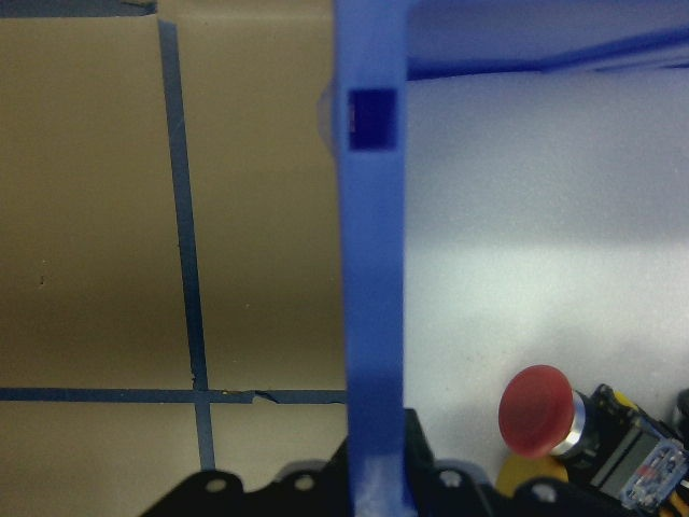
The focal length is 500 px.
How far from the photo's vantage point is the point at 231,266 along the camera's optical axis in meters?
0.31

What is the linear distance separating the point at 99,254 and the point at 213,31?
15.0 centimetres

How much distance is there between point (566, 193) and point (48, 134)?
0.982 ft

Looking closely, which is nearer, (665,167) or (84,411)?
(665,167)

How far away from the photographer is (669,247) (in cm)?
28.6

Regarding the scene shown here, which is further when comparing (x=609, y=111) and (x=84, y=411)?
(x=84, y=411)

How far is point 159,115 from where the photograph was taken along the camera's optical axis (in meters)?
0.29

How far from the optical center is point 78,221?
303 millimetres

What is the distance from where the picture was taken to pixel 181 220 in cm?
30.2

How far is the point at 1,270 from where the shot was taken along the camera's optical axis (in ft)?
1.02

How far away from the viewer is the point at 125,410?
0.34m

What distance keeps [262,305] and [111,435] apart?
144mm

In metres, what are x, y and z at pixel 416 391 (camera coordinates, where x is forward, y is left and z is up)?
(0.301, -0.041, -0.081)

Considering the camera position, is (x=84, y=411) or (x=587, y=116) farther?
(x=84, y=411)

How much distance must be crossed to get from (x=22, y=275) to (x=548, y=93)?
330mm

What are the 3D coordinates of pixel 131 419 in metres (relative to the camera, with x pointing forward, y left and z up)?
(0.336, 0.147, -0.109)

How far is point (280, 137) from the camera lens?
28.8 cm
